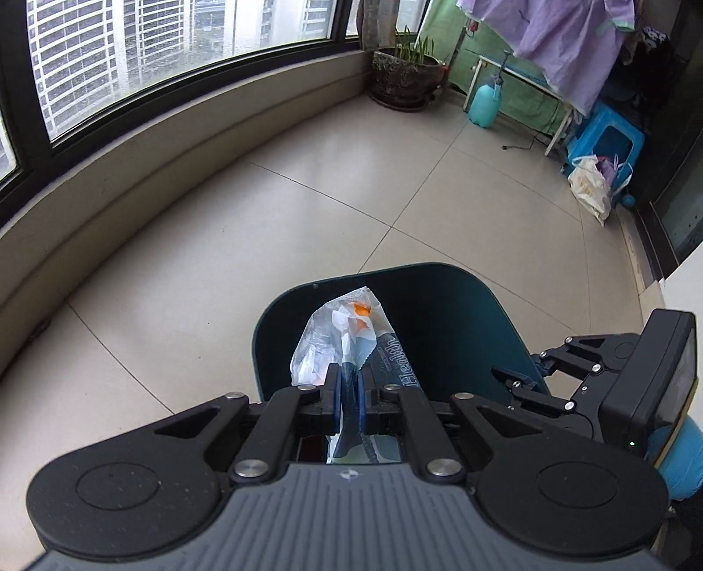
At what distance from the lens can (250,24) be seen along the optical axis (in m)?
0.610

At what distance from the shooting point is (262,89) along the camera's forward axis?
710mm

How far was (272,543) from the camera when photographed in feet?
0.130

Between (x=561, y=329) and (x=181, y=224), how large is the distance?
83.0 cm

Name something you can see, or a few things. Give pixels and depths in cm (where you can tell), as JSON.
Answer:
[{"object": "dark teal bin", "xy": [439, 307], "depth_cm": 33.4}, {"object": "teal spray bottle", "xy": [483, 106], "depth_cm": 113.8}, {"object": "potted plant", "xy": [404, 78], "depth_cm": 102.5}, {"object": "white bag", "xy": [589, 184], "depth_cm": 93.9}, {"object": "blue stool", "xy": [610, 136], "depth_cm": 95.1}, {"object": "crumpled plastic wrapper", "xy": [347, 324]}]

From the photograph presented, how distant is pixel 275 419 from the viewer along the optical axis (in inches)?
3.23

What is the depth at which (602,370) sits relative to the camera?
186mm

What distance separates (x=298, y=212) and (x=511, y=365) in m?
0.525

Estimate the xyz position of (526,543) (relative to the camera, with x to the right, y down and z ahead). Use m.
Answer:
(0.029, 0.040, 0.036)

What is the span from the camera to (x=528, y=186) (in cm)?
95.9

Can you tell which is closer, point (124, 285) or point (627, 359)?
point (627, 359)

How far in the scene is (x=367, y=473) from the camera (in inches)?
2.32

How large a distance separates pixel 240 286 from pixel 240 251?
0.257 feet

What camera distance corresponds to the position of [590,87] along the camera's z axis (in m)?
0.834

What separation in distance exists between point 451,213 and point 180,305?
629mm

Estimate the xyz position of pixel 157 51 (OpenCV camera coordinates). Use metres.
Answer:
(-0.390, -0.498, 0.447)

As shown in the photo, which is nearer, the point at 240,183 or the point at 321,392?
the point at 321,392

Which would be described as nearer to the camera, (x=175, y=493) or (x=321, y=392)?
(x=175, y=493)
